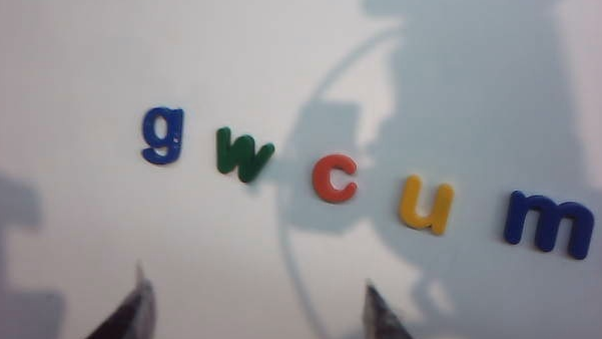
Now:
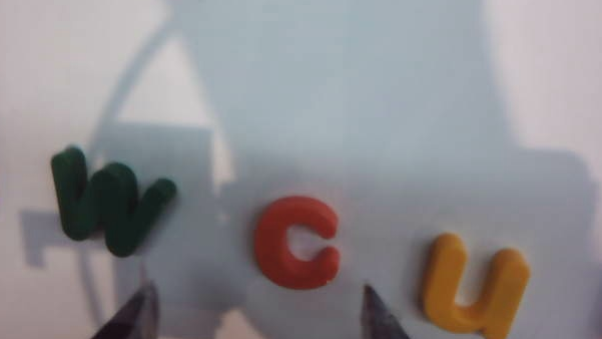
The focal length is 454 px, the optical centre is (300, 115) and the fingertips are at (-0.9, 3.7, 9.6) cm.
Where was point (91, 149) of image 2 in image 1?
[235, 129]
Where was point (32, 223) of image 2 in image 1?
[201, 166]
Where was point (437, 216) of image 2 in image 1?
[409, 164]
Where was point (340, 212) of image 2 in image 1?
[358, 162]
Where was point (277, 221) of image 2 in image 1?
[325, 166]
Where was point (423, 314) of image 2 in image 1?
[399, 218]
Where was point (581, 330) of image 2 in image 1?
[487, 233]
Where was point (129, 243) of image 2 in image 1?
[250, 176]
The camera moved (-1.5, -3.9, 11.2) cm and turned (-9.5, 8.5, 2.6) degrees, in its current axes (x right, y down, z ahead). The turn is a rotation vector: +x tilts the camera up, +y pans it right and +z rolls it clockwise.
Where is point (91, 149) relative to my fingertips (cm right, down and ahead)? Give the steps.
In image 1: (235, 129)
Lens distortion: small
With the camera's turn undone = (235, 129) rotated by (9.5, -8.5, -2.6) degrees = (162, 57)
Parallax in y = 57 - 149 = -92 px
Pixels from centre = 57 - 115 = -58 px
Depth = (focal length · move down - pixels from centre · move ahead) / parallax = (454 · (-3.9) - (-58) · 11.2) / (-92) = (-1770.6 - (-649.6)) / (-92) = -1121 / (-92) = 12.2 cm
Right of the camera = (x - centre x) · depth / focal length = (91 - 300) · 12.2 / 454 = -5.6 cm
Down from the camera = (y - centre y) · depth / focal length = (149 - 115) · 12.2 / 454 = 0.9 cm
Offset = (right, down, depth) - fingertips = (-5.6, 0.9, 12.2) - (-0.9, 3.7, 9.6) = (-4.7, -2.8, 2.6) cm
Would closing now pinch that exact spot? no
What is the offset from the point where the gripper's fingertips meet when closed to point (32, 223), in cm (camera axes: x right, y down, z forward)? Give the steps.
In image 1: (201, 166)
Lens distortion: small
With the camera's turn undone = (201, 166) rotated by (9.5, -8.5, -2.6) degrees = (129, 97)
Parallax in y = 97 - 223 = -126 px
Pixels from centre = 97 - 115 = -18 px
Depth = (focal length · move down - pixels from centre · move ahead) / parallax = (454 · (-3.9) - (-18) · 11.2) / (-126) = (-1770.6 - (-201.6)) / (-126) = -1569 / (-126) = 12.5 cm
Right of the camera = (x - centre x) · depth / focal length = (32 - 300) · 12.5 / 454 = -7.4 cm
Down from the camera = (y - centre y) · depth / focal length = (223 - 115) · 12.5 / 454 = 3.0 cm
Offset = (right, down, depth) - fingertips = (-7.4, 3.0, 12.5) - (-0.9, 3.7, 9.6) = (-6.5, -0.7, 2.9) cm
Would closing now pinch that exact spot? no
